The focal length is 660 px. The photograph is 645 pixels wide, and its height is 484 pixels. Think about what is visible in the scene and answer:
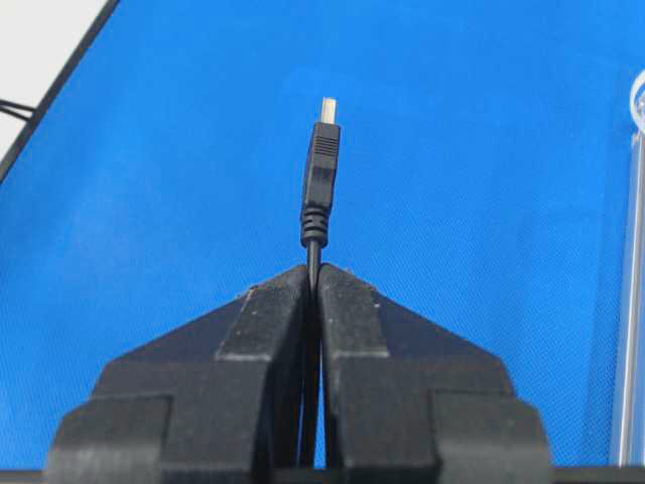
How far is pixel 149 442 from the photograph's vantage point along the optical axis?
0.066 meters

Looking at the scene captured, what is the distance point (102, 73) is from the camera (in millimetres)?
326

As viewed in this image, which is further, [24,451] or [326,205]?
[24,451]

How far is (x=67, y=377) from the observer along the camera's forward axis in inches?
9.85

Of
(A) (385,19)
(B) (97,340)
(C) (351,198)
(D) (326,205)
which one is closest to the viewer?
(D) (326,205)

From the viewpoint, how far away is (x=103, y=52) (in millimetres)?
332

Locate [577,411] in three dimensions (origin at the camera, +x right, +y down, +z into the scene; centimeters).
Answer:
(9.5, 5.9, 23.9)

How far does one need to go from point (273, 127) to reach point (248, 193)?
38 mm

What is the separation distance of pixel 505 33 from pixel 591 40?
4.2cm

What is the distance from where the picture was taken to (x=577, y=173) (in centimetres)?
28.8

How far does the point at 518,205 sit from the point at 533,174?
0.059 ft

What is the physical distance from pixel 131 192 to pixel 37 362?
3.27 inches

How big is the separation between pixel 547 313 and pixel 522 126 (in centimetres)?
9.2

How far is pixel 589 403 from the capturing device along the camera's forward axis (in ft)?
0.789

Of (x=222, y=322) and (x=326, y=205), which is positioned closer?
(x=222, y=322)

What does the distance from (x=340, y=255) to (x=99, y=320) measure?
0.329 ft

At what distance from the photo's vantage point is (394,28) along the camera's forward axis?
1.086 ft

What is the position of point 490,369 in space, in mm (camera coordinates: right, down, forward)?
(21, 15, 81)

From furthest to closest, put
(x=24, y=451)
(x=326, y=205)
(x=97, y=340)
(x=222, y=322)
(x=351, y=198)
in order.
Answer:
(x=351, y=198) → (x=97, y=340) → (x=24, y=451) → (x=326, y=205) → (x=222, y=322)

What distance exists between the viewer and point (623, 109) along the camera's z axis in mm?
304

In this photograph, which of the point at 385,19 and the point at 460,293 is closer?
the point at 460,293

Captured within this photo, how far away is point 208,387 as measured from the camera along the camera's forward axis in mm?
75

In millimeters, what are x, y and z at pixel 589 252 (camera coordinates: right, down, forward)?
(112, 1, 270)
